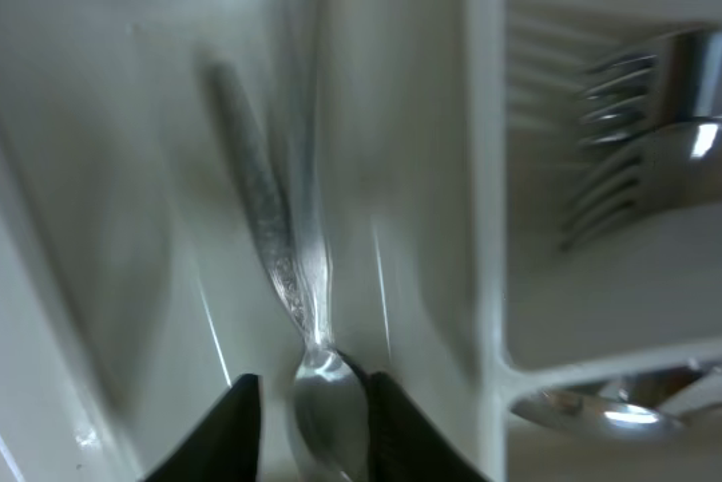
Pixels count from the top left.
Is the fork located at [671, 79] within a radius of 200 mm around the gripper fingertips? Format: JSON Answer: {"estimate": true}
